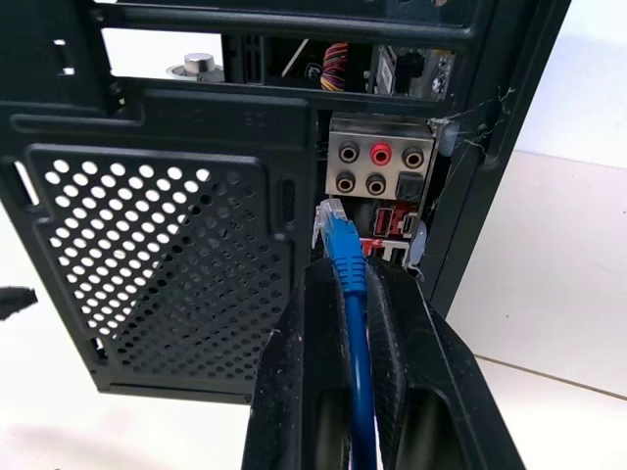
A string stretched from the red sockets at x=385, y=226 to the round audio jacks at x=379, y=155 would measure 0.032 m.
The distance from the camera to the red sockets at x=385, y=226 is 0.155 m.
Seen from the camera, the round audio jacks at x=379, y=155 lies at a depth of 0.135 m.
